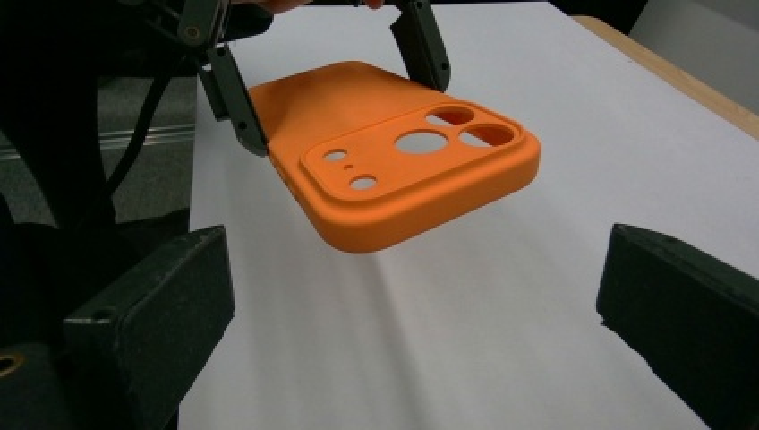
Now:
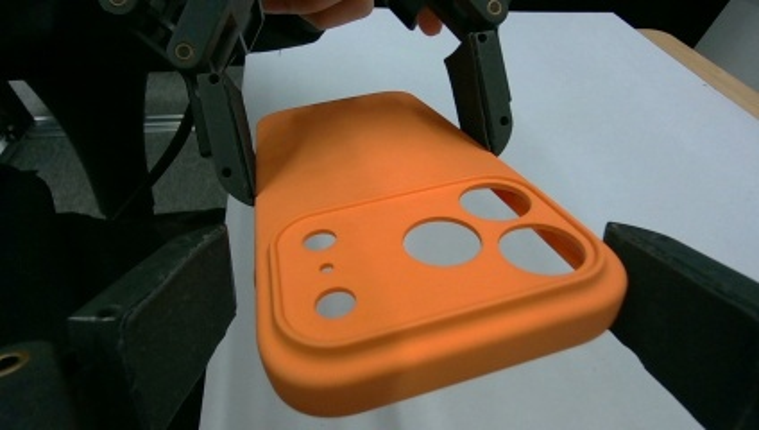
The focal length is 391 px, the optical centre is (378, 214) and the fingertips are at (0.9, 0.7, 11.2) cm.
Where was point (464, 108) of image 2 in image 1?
[411, 62]
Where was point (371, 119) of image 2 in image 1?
[337, 81]
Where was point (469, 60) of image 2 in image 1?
[412, 23]
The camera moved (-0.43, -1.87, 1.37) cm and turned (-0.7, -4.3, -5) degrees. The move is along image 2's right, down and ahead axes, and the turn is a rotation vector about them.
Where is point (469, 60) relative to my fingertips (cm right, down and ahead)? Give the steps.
In image 1: (412, 23)
Lens distortion: small
Corrected for the turn = (412, 23) rotated by (0.7, 4.3, 5) degrees = (459, 20)
Shift in y = 20 - 60 = -40 px
Pixels from centre = 20 - 214 = -194 px
Depth = (focal length * move down - pixels from centre * move ahead) / shift = (391 * (-1.87) - (-194) * 1.37) / (-40) = (-731.17 - (-265.78)) / (-40) = -465.39 / (-40) = 11.6 cm
Right of the camera = (x - centre x) * depth / focal length = (469 - 378) * 11.6 / 391 = 2.7 cm
Down from the camera = (y - centre y) * depth / focal length = (60 - 214) * 11.6 / 391 = -4.6 cm
From the fingertips = (right, down, depth) - fingertips = (2.7, -4.6, 11.6) - (0.9, 0.7, 11.2) = (1.8, -5.3, 0.4) cm
Would closing now pinch that exact spot? no
